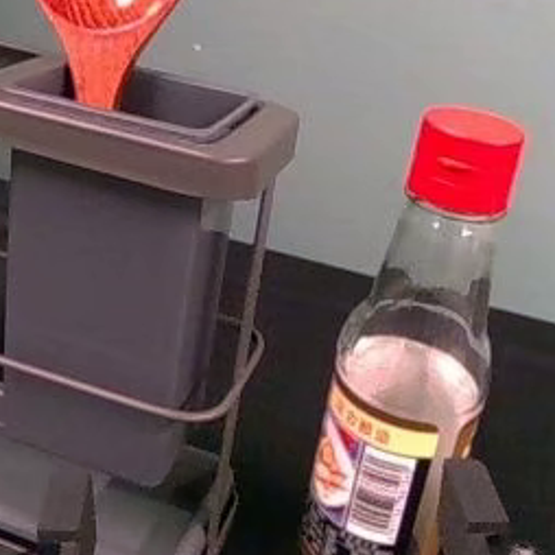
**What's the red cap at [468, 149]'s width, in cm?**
Just about 2.6 cm.

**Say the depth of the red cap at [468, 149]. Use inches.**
Looks like 9.0 in.

